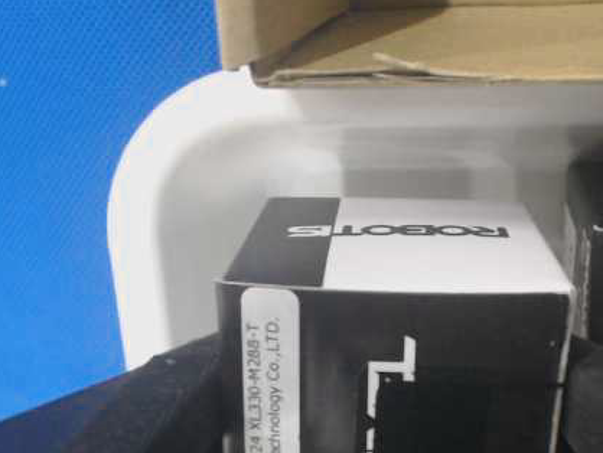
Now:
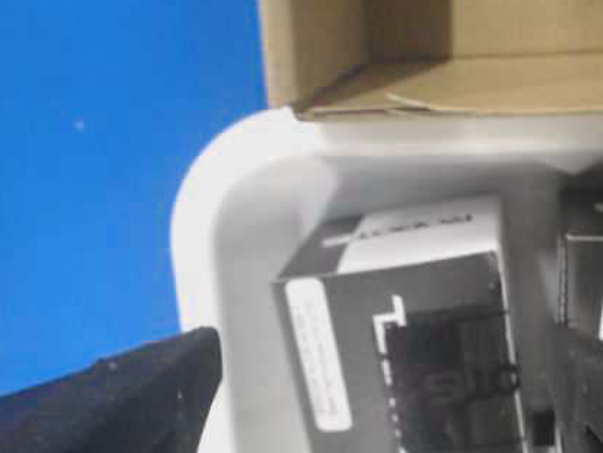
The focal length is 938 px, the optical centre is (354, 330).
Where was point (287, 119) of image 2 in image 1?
[246, 83]
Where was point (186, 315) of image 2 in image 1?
[124, 319]
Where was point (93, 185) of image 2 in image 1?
[17, 153]
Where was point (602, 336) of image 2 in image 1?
out of view
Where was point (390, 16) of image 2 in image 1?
out of view
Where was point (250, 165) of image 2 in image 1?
[201, 137]
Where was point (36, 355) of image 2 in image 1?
out of view
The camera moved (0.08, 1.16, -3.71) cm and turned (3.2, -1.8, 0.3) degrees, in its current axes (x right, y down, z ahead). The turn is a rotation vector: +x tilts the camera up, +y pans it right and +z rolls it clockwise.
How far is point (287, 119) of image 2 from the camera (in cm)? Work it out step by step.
In image 1: (246, 83)
Lens distortion: small
Corrected for the turn = (246, 83) rotated by (-3.2, 1.8, -0.3) degrees = (276, 139)
Disparity in y = 139 - 119 = 20 px
Pixels from centre = 139 - 330 = -191 px
Depth = (focal length × move down - pixels from centre × move ahead) / disparity = (938 × 1.16 - (-191) × (-3.71)) / 20 = (1088.08 - 708.61) / 20 = 379.47 / 20 = 19.0 cm
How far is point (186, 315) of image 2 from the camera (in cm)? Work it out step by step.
In image 1: (124, 319)
Lens distortion: small
Corrected for the turn = (124, 319) rotated by (-3.2, 1.8, -0.3) degrees = (155, 372)
Disparity in y = 372 - 315 = 57 px
Pixels from centre = 372 - 330 = 42 px
Depth = (focal length × move down - pixels from centre × move ahead) / disparity = (938 × 1.16 - 42 × (-3.71)) / 57 = (1088.08 - (-155.82)) / 57 = 1243.9 / 57 = 21.8 cm
